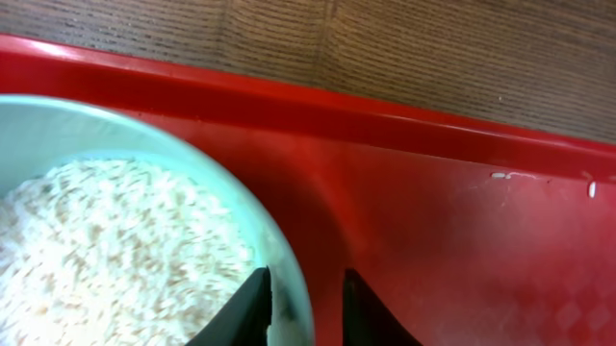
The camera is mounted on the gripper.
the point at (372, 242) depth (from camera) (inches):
5.0
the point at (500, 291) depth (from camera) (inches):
5.6
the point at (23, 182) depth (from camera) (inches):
4.0
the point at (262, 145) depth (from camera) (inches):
4.6
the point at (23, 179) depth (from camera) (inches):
4.0
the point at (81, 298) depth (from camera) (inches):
4.1
